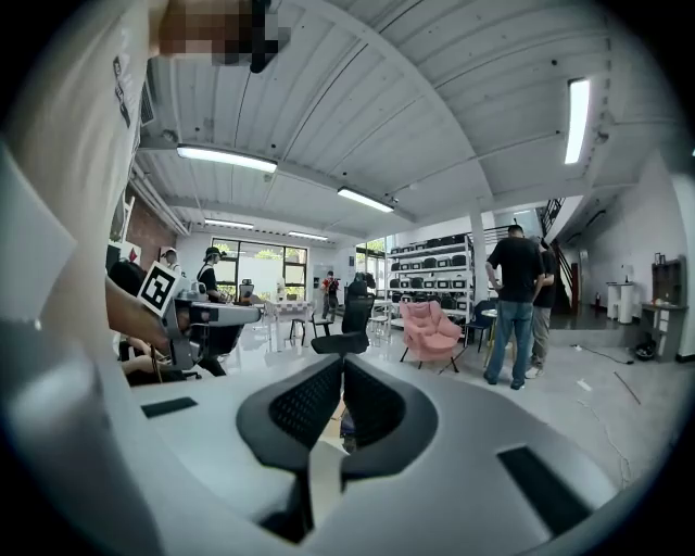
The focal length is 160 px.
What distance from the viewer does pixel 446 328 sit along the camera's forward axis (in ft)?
6.219

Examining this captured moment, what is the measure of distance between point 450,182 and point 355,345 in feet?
9.877

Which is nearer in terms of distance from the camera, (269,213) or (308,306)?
(308,306)

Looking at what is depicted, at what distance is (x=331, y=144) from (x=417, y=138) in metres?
1.096

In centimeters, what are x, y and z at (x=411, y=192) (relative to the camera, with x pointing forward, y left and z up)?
(284.6, -129.0, 159.1)

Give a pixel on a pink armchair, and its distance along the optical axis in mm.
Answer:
(432, 330), 2043 mm

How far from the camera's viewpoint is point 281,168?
2.066 metres

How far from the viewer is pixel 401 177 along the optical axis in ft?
8.005

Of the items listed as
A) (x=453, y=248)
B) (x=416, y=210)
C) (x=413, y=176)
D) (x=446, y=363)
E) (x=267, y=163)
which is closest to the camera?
(x=267, y=163)

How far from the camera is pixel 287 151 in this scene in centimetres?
187.6

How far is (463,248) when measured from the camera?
107.83 inches

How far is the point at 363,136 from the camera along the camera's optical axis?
1666 mm

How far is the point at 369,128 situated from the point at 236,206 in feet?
10.795

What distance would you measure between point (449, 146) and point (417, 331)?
2.394 meters

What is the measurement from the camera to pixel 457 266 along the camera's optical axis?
109.90 inches

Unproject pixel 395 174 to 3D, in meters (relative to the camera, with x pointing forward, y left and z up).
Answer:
(2.363, -0.841, 1.642)

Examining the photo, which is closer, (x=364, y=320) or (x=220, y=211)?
(x=364, y=320)

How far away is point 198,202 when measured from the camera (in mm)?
2508
